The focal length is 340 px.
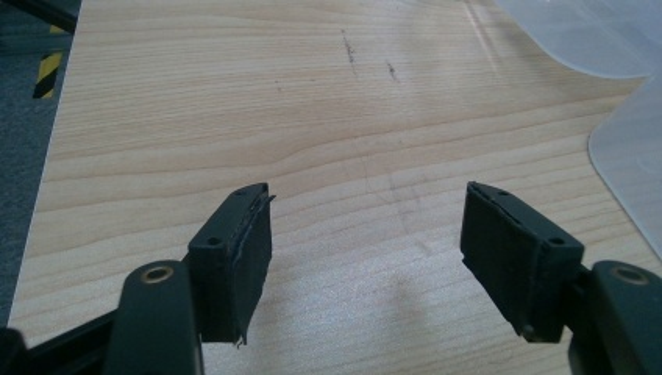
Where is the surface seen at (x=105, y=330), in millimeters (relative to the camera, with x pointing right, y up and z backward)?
(-41, -26, -62)

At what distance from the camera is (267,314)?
12.5cm

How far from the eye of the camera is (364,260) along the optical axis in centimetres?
13.8

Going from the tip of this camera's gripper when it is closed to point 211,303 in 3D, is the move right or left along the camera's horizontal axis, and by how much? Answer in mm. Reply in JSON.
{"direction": "left", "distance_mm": 34}

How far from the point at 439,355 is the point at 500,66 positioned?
17.0 cm

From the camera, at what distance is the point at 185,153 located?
0.158 metres

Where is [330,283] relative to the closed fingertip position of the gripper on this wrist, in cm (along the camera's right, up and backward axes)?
(-1.0, -3.0, -1.9)

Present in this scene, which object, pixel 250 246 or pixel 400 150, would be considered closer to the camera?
pixel 250 246

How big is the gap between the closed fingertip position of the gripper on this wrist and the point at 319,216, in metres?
0.037

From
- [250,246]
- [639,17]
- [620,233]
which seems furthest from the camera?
[639,17]

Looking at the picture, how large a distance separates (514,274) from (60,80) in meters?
1.314

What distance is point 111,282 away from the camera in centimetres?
12.8

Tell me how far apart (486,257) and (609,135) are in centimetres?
13.3

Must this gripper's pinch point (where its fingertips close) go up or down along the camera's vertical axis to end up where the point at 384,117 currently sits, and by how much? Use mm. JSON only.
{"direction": "up", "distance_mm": 44}

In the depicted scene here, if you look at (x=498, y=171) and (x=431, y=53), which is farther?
(x=431, y=53)

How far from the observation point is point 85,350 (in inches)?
2.37

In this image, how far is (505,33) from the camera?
221 millimetres

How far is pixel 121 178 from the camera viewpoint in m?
0.150

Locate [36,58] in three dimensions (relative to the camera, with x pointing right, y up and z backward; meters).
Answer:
(-0.921, 0.404, -1.052)

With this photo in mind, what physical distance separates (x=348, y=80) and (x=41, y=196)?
0.508 ft

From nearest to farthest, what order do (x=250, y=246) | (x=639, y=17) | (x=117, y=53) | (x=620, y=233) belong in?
(x=250, y=246), (x=620, y=233), (x=117, y=53), (x=639, y=17)

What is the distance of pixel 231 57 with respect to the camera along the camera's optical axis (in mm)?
193

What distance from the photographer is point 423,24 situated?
221 millimetres

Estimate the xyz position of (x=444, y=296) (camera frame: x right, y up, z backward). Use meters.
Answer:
(0.044, -0.043, -0.133)

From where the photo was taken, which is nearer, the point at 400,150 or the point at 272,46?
the point at 400,150

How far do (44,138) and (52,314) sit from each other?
1053 mm

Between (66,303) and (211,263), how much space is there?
95 mm
